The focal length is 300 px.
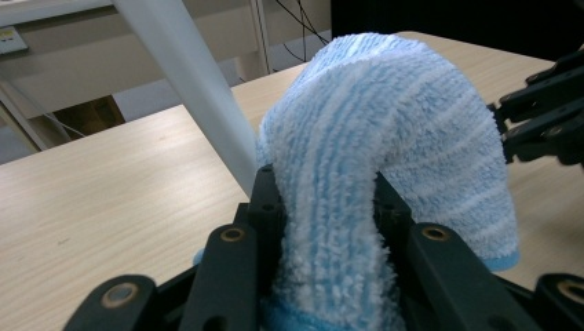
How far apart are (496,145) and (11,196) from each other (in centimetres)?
44.3

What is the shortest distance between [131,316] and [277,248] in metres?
0.037

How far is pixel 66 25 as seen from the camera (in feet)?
3.934

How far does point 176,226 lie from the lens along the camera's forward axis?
0.854 ft

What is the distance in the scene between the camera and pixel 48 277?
234mm

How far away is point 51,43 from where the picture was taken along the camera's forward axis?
1.206 metres

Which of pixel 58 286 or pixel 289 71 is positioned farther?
pixel 289 71

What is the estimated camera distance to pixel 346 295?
0.227 ft

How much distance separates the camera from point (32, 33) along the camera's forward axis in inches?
45.78

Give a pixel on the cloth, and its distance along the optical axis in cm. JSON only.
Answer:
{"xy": [386, 138], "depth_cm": 8.7}

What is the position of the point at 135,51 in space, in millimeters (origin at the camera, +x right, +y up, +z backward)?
(-719, 527, -1367)

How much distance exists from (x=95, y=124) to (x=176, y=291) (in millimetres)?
1915

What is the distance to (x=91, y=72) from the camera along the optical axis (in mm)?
1330

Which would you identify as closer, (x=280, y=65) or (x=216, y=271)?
(x=216, y=271)

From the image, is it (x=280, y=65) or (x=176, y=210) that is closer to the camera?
(x=176, y=210)

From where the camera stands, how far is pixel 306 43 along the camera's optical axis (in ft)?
7.111

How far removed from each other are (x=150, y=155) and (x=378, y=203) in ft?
1.103

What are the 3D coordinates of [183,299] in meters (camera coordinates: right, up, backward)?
(-0.025, -0.031, -0.069)
